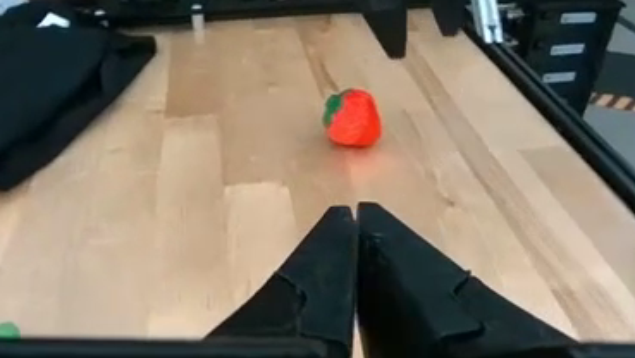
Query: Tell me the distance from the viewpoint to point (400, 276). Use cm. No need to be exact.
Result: 8
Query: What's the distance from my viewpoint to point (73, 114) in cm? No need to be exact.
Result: 46
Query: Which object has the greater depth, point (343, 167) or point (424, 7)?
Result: point (424, 7)
